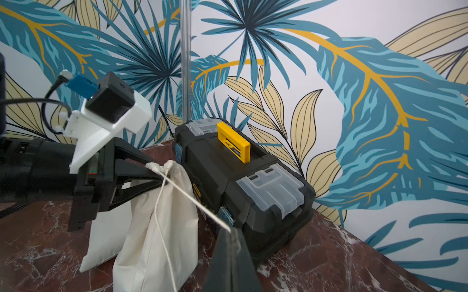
**L/R offset to the bag at pixel (140, 272) from the tips, in millimetres? Format: JSON Positive means right.**
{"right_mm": -117}

**Give the straight-line distance between the toolbox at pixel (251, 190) and the tool tip. Report lengths in millimetres. Format: JSON**
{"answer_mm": 235}

**Looking down the gripper's axis, how far ahead of the tips is the bag at pixel (140, 272), in millimetres? Format: JSON**
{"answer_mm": 57}

**To aim straight at the bag at pixel (140, 272), how far up or down in the gripper frame should the gripper travel, in millimetres? Format: JSON Use signs: + is down.**
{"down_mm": 145}

